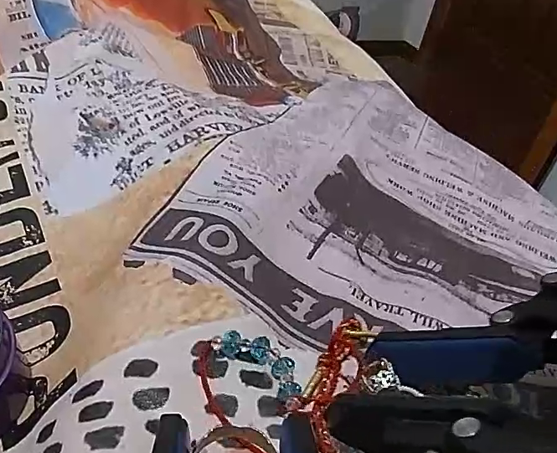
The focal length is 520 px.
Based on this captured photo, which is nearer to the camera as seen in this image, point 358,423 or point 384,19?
point 358,423

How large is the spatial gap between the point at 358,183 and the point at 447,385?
150 millimetres

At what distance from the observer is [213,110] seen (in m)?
0.292

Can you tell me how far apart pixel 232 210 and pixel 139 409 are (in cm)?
9.8

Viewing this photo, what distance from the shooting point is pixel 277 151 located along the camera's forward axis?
0.893 feet

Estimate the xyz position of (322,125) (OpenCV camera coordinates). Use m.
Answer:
(0.029, -0.065, 0.325)

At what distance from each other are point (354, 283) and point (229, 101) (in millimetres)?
178

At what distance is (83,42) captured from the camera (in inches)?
15.12

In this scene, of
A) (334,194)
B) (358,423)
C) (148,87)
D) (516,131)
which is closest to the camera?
(358,423)

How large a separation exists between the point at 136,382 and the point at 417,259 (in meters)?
0.149

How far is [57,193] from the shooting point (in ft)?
0.810

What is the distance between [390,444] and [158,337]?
81 mm

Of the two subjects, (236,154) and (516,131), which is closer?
(236,154)

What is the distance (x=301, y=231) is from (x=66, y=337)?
0.365ft

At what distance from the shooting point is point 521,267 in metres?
0.260

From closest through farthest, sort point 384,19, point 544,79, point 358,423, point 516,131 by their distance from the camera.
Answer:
point 358,423, point 544,79, point 516,131, point 384,19

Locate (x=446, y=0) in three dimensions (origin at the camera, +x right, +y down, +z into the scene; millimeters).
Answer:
(715, -976, 1962)

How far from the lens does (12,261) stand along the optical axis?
214 mm

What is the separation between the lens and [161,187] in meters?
0.238

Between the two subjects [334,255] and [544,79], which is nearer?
[334,255]

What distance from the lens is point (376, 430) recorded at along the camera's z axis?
13.8cm

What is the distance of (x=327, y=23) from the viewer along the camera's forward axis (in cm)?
66.3

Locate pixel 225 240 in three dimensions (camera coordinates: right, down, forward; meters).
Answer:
(-0.021, 0.005, 0.201)
